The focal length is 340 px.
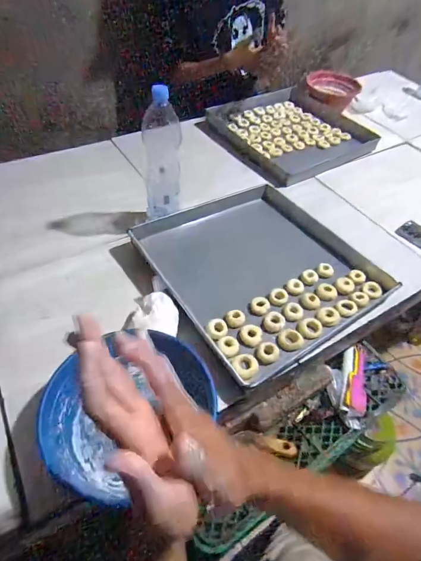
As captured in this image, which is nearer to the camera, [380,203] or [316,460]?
[316,460]

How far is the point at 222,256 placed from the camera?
103.2cm

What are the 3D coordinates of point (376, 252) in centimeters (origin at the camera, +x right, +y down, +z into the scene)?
(51.6, -8.8, 106.9)

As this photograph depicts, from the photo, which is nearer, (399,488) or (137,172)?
(137,172)

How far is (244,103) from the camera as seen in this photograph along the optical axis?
1356 mm

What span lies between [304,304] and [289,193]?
0.51 meters

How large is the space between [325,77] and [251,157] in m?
0.64

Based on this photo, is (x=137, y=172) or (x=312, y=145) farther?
(x=312, y=145)

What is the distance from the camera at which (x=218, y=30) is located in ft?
4.05

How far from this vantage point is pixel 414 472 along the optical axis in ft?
4.78

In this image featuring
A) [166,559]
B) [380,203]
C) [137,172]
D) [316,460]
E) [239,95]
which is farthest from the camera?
[380,203]

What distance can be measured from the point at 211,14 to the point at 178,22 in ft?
0.39

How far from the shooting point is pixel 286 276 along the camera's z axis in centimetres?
103.4

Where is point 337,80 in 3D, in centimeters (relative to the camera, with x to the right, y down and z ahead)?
(55.3, -87.1, 149.5)

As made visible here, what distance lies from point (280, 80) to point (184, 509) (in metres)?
1.52

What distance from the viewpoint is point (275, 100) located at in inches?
55.69

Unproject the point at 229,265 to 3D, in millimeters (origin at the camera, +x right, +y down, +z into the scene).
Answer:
(57, -44, 1042)

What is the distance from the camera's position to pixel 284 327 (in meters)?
0.72

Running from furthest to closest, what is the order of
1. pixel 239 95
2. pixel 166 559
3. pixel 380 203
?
pixel 380 203 → pixel 239 95 → pixel 166 559

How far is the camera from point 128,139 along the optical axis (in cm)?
82.6

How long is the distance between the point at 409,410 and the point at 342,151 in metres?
1.22

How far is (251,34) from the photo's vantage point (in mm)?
1246

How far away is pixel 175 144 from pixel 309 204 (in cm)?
52.3
